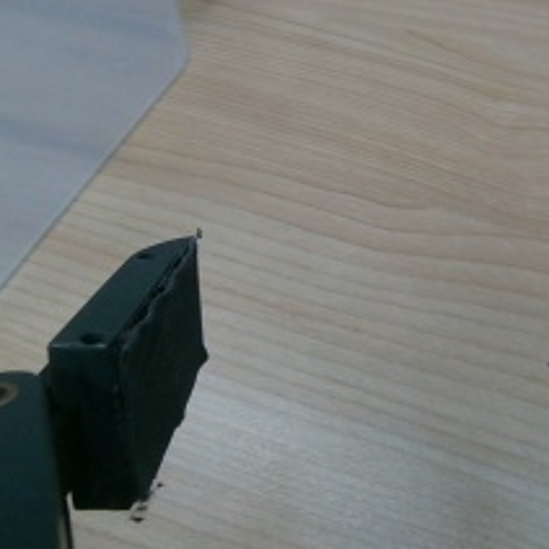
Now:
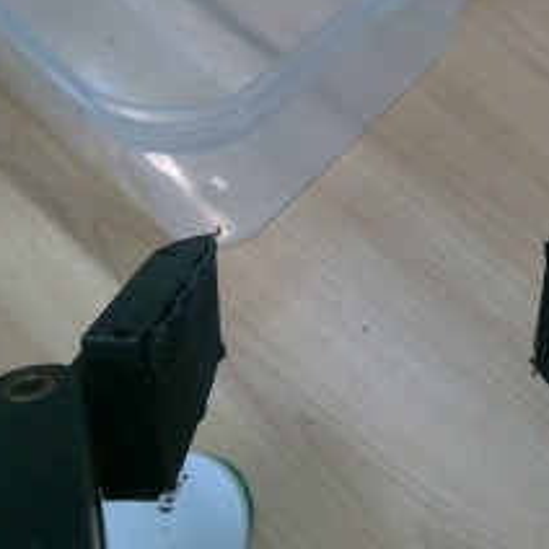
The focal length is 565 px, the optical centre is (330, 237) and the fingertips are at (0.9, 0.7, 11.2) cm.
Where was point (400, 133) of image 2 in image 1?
[153, 149]
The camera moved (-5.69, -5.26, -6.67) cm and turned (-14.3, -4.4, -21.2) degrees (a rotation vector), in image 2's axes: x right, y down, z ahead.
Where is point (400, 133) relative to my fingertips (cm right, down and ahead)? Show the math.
Match in image 1: (153, 149)
Lens distortion: small
Corrected for the turn = (153, 149) rotated by (14.3, 4.4, 21.2) degrees = (259, -54)
Disparity in y = -54 - 133 = -187 px
Pixels from centre = -54 - 237 = -291 px
Depth = (focal length * move down - pixels from centre * move ahead) / disparity = (565 * (-5.26) - (-291) * (-6.67)) / (-187) = (-2971.9 - 1940.97) / (-187) = -4912.87 / (-187) = 26.3 cm
Right of the camera = (x - centre x) * depth / focal length = (400 - 330) * 26.3 / 565 = 3.3 cm
Down from the camera = (y - centre y) * depth / focal length = (133 - 237) * 26.3 / 565 = -4.8 cm
From the fingertips = (right, down, depth) - fingertips = (3.3, -4.8, 26.3) - (0.9, 0.7, 11.2) = (2.4, -5.5, 15.1) cm
Between the fingers? no
